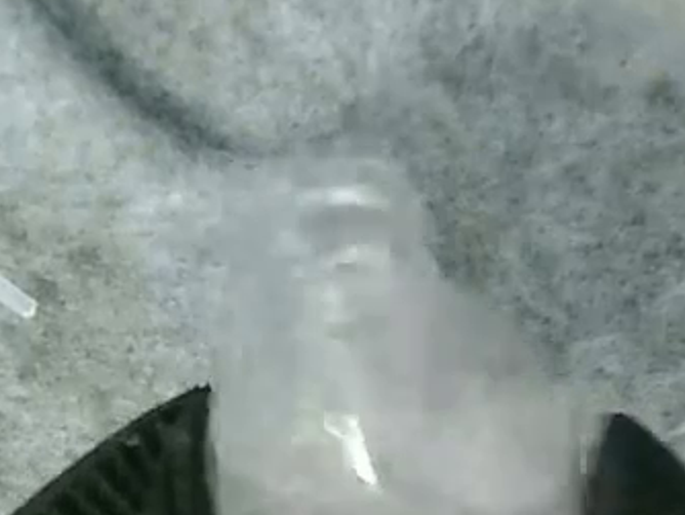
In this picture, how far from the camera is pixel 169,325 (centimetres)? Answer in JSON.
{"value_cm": 13.7}
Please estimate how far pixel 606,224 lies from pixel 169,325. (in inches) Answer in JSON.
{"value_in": 2.5}
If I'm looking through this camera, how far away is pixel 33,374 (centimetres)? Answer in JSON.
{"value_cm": 14.3}
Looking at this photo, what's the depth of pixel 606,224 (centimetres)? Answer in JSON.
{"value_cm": 12.6}
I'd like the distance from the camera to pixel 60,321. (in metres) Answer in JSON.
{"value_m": 0.138}
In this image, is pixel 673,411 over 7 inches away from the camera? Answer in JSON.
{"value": false}
